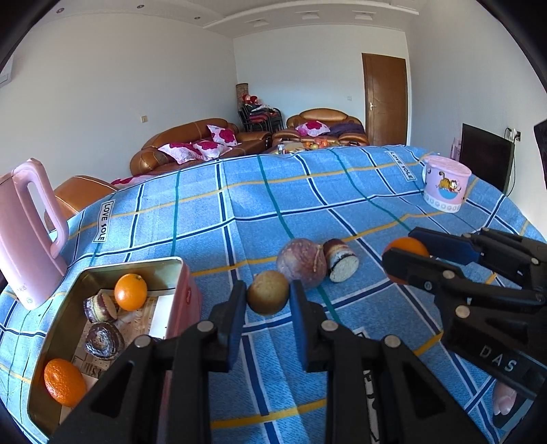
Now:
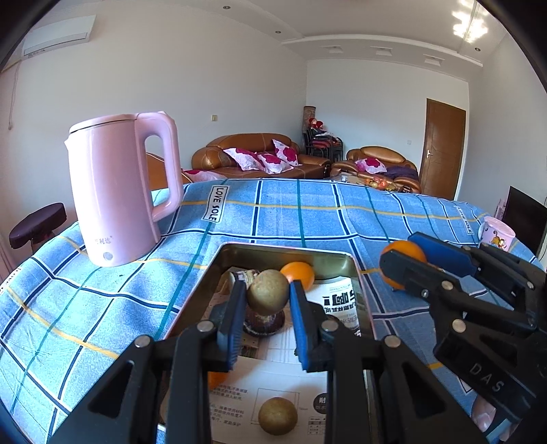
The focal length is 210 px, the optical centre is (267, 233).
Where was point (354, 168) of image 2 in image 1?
[296, 135]
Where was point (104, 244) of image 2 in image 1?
[24, 291]
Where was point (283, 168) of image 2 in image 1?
[221, 151]
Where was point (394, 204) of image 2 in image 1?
[295, 166]
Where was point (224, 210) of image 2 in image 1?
[109, 227]
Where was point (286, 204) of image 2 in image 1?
[164, 203]
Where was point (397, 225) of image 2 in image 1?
[299, 192]
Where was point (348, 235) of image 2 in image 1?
[224, 221]
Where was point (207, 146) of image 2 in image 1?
[142, 148]
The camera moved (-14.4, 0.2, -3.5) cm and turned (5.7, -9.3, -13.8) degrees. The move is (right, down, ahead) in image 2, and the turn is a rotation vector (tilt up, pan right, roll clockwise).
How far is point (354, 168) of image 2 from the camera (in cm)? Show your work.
In image 1: (296, 135)
Lens distortion: too large to triangulate
Depth: about 302.2 cm
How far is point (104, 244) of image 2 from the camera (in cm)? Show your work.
In image 1: (24, 291)
Lens distortion: too large to triangulate
Depth: about 23.3 cm
